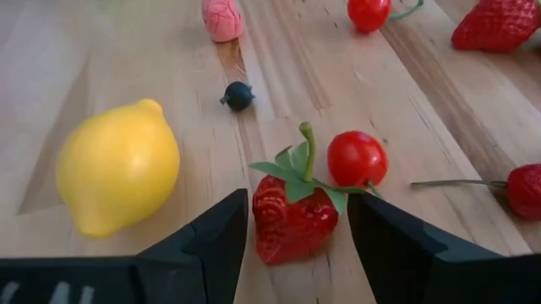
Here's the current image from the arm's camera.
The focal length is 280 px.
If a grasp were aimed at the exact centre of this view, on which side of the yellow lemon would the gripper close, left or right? Right
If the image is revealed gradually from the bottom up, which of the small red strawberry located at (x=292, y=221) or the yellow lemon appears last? The yellow lemon
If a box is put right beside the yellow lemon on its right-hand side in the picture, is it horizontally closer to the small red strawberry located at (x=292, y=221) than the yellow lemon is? Yes
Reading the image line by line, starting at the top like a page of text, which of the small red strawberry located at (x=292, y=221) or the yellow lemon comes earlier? The yellow lemon
